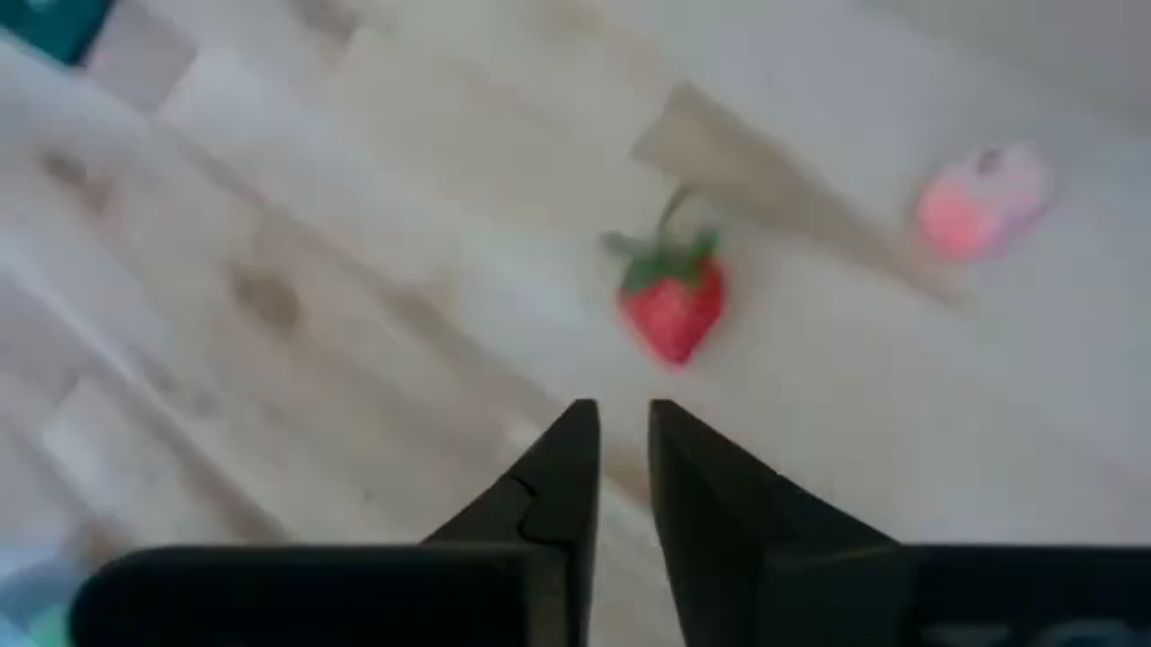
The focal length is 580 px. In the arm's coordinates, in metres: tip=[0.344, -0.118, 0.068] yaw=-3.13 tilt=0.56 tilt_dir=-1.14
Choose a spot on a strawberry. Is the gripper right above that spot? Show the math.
Strawberry: at (671, 308)
Where the gripper would land: (676, 425)
Gap right in the image ≈ 0.001 m
Gap up in the image ≈ 0.035 m
Image right, in the arm's axes = (cos(yaw), sin(yaw)) = (cos(-3.13), sin(-3.13)) = (-1.000, -0.012)
Image up, in the arm's axes = (-sin(yaw), cos(yaw)) = (0.012, -1.000)
Move = gap right × image right + gap up × image up = 0.001 × (-1.000, -0.012) + 0.035 × (0.012, -1.000) = (-0.001, -0.035) m
Target = tip + move = (0.344, -0.118) + (-0.001, -0.035) = (0.343, -0.153) m
Length of the move = √((-0.001)² + (-0.035)²) = 0.035 m
Lined up (within 0.02 m)? 0.035 ≥ 0.02, so no
